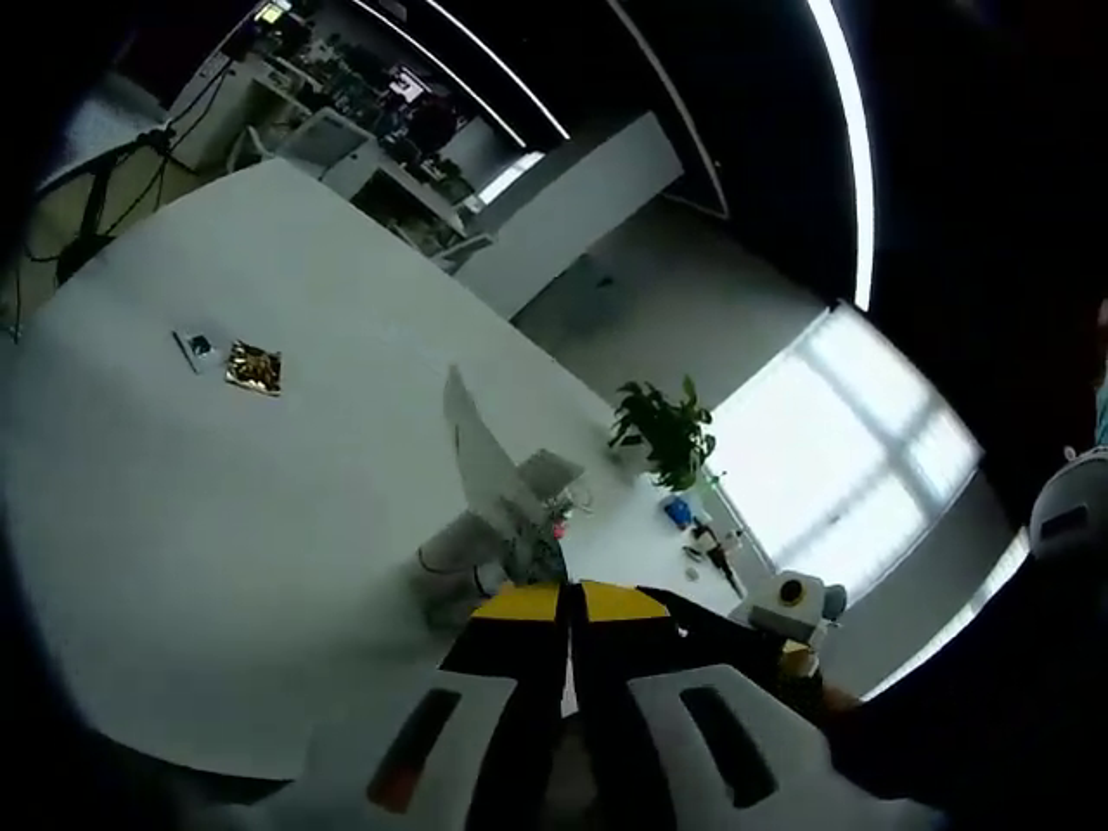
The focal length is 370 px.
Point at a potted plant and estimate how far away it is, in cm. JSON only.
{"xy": [660, 431], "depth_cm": 110.5}
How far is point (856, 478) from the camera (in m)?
1.826
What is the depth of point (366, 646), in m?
0.208
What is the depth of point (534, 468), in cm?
23.8
